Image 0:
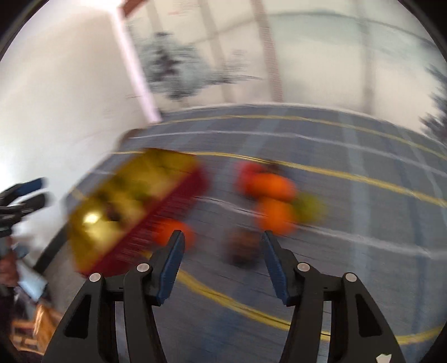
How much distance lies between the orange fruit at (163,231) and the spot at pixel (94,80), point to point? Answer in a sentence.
Measured in 3D, the distance from the orange fruit at (163,231) to the spot at pixel (94,80) is 1.853 m.

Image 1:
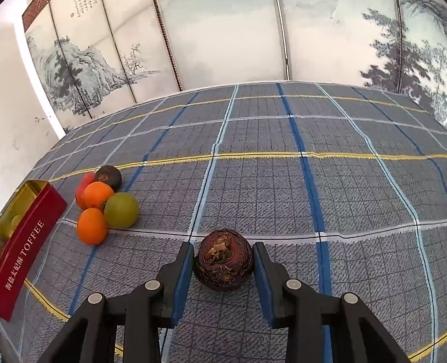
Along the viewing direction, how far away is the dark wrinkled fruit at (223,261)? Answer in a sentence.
Looking through the camera, the dark wrinkled fruit at (223,261) is about 0.101 m away.

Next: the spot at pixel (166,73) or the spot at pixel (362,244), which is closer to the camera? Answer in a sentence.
Looking at the spot at pixel (166,73) and the spot at pixel (362,244), what sits nearer the lens is the spot at pixel (362,244).

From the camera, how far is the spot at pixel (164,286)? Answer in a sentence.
The depth of the spot at pixel (164,286) is 0.075 m.

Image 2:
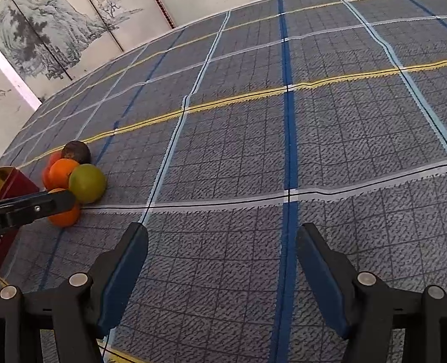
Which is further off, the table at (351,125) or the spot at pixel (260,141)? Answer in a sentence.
Of the pair the table at (351,125) and the spot at pixel (260,141), the one farther out is the spot at pixel (260,141).

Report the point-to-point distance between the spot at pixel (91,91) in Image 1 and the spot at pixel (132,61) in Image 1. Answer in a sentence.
Between the spot at pixel (91,91) in Image 1 and the spot at pixel (132,61) in Image 1, the distance is 0.500 m.

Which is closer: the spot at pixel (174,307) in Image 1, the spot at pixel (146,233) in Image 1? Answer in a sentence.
Of the spot at pixel (174,307) in Image 1 and the spot at pixel (146,233) in Image 1, the lower depth value goes to the spot at pixel (174,307) in Image 1.

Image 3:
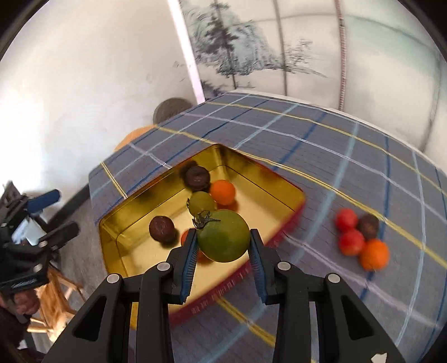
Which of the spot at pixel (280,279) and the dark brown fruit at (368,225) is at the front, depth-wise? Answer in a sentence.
Of the dark brown fruit at (368,225) and the spot at pixel (280,279), the one nearer the lens is the spot at pixel (280,279).

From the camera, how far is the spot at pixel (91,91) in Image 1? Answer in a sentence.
From the lens, the spot at pixel (91,91) in Image 1 is about 1.111 m away.

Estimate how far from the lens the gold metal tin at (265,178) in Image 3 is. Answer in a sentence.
The distance from the camera to the gold metal tin at (265,178) in Image 3 is 0.231 m.

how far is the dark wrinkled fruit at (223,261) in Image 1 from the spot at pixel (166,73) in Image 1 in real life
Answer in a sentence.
The distance of the spot at pixel (166,73) in Image 1 from the dark wrinkled fruit at (223,261) in Image 1 is about 0.988 m.

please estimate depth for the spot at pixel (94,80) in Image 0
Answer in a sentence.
Along the camera's viewing axis, the spot at pixel (94,80) in Image 0 is 1.071 m out.

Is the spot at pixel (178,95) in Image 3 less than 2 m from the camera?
yes

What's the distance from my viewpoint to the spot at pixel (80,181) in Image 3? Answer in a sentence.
Measured from the camera, the spot at pixel (80,181) in Image 3 is 1.275 m away.

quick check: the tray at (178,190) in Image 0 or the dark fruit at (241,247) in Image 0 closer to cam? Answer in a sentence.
Comparing the tray at (178,190) in Image 0 with the dark fruit at (241,247) in Image 0, the nearer to the camera is the dark fruit.

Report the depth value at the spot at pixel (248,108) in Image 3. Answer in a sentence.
The spot at pixel (248,108) in Image 3 lies at roughly 0.494 m from the camera.

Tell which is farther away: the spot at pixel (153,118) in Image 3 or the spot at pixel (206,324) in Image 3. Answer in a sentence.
Between the spot at pixel (153,118) in Image 3 and the spot at pixel (206,324) in Image 3, the one lying at greater depth is the spot at pixel (153,118) in Image 3.

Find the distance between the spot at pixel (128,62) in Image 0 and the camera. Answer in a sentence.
The spot at pixel (128,62) in Image 0 has a depth from the camera of 1.264 m.

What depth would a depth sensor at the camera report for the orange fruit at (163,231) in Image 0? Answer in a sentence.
The orange fruit at (163,231) in Image 0 lies at roughly 0.191 m from the camera.

